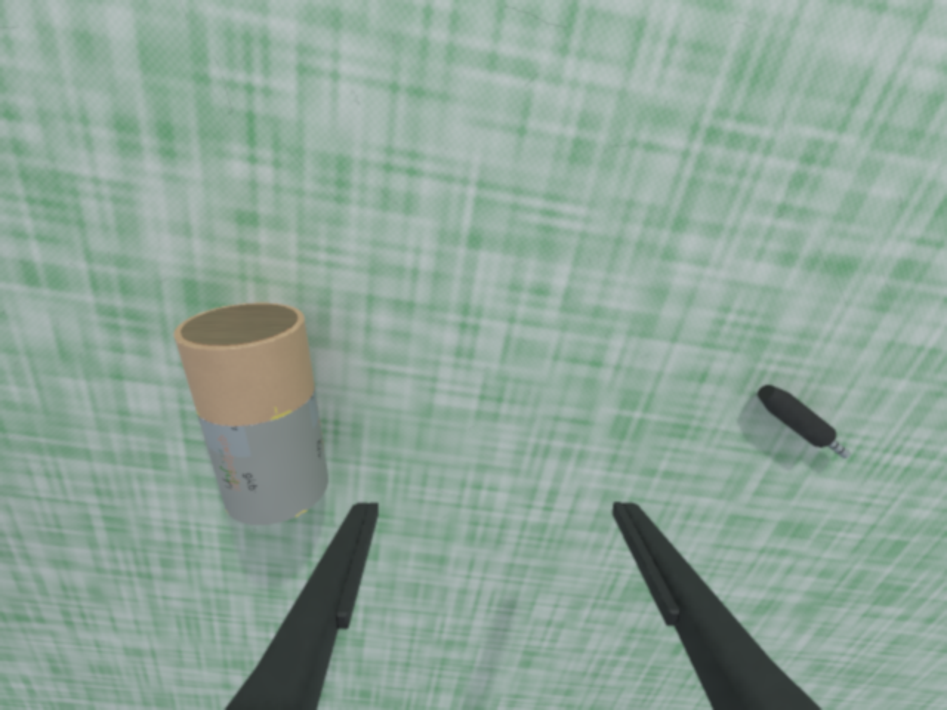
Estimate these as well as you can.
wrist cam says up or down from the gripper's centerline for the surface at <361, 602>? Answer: Down
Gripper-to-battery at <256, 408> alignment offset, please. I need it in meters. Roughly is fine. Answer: Left 0.06 meters; up 0.02 meters
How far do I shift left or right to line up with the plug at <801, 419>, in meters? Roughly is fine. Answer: Right 0.10 meters
